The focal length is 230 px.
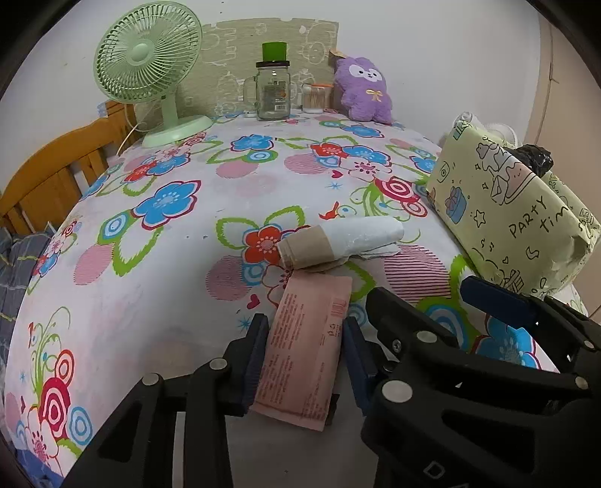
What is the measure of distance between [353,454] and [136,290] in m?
0.177

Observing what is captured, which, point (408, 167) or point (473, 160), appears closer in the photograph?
point (473, 160)

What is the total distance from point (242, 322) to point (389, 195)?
7.73 inches

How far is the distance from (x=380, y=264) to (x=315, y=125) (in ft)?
1.202

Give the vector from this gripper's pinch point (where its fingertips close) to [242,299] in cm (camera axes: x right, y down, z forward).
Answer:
(-3.8, -1.1, 1.1)

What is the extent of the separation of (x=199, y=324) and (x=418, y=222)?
204 millimetres

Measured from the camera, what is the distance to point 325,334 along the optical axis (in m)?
0.116

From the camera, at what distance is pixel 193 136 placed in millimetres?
384

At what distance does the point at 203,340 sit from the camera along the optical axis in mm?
121

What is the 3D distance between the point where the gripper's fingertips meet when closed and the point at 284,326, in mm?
15

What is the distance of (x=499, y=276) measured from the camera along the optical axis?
0.428 feet

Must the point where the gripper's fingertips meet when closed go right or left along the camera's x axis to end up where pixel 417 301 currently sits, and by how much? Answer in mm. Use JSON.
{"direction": "right", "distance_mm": 78}

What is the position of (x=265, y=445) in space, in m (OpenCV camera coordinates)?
(-0.018, 0.088, 0.085)

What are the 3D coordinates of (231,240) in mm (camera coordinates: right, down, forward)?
(-57, -18, 177)

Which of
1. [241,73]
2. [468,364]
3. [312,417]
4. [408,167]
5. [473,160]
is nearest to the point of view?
[468,364]

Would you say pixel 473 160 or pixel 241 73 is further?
pixel 241 73

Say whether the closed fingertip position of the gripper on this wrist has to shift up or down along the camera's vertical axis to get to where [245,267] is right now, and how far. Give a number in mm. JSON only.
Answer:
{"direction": "up", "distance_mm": 32}

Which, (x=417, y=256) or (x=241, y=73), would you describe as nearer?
(x=417, y=256)

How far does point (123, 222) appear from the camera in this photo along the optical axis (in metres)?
0.196

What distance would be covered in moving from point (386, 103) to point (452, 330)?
0.547 meters

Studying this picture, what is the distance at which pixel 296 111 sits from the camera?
511 mm

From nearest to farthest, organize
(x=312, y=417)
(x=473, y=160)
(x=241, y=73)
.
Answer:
(x=312, y=417) < (x=473, y=160) < (x=241, y=73)

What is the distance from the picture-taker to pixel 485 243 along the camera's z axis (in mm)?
143

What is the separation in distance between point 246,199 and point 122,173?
28.3 centimetres

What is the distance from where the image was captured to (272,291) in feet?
0.479

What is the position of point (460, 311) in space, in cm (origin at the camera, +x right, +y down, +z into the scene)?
(11.3, 3.5, 13.6)

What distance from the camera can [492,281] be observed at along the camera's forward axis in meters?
0.139
